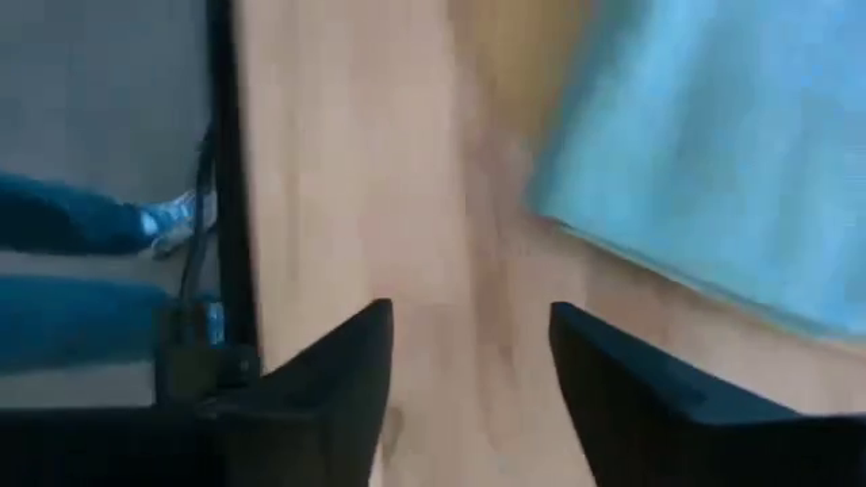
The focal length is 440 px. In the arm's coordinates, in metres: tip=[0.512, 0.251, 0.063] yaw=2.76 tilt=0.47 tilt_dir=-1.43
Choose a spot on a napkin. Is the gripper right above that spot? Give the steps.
Napkin: at (704, 161)
Going straight down, the gripper lands at: (500, 298)
Error right in the picture ≈ 0.074 m
Error up in the picture ≈ 0.051 m
Picture right, in the arm's axes = (cos(yaw), sin(yaw)) = (cos(2.76), sin(2.76)) = (-0.928, 0.372)
Picture up, in the arm's axes = (-sin(yaw), cos(yaw)) = (-0.372, -0.928)
Move = error right × picture right + error up × picture up = 0.074 × (-0.928, 0.372) + 0.051 × (-0.372, -0.928) = (-0.088, -0.020) m
Target = tip + move = (0.512, 0.251) + (-0.088, -0.020) = (0.424, 0.231) m
Distance to move = √((-0.088)² + (-0.020)²) = 0.090 m
Lined up (within 0.02 m)? 0.090 ≥ 0.02, so no
